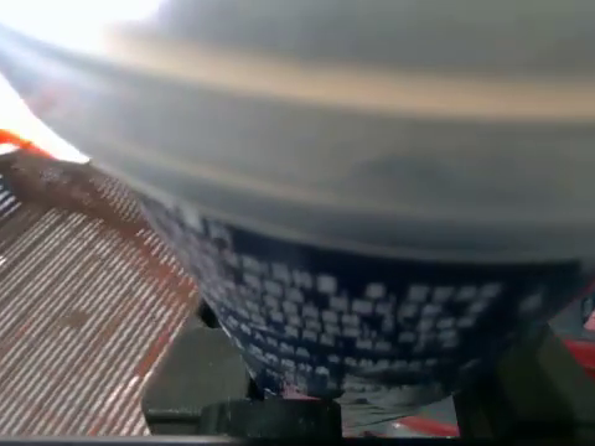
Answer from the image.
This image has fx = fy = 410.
point (70, 289) range from camera (millimeters) = 505
measured depth of point (141, 289) (millimeters) = 495
point (102, 192) depth (millimeters) = 566
point (17, 248) camera range (millimeters) = 546
viewer distance to point (129, 302) (millimeters) = 485
estimated 3D distance, point (102, 192) to point (170, 411) (millimeters) = 555
